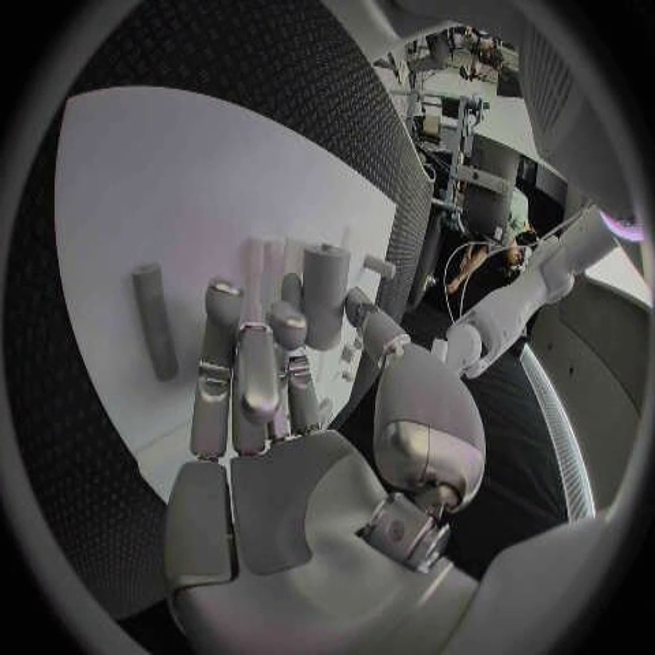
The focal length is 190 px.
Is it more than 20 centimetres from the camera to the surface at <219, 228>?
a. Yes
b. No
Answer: b. No
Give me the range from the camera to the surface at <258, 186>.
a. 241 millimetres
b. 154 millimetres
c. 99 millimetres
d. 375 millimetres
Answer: c. 99 millimetres
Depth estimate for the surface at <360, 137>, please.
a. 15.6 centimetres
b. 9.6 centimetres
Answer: a. 15.6 centimetres
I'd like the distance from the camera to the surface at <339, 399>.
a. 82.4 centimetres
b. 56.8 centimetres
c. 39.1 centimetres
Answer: c. 39.1 centimetres
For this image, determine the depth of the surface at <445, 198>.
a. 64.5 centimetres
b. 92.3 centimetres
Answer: b. 92.3 centimetres
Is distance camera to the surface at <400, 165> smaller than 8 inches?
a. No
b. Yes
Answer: a. No
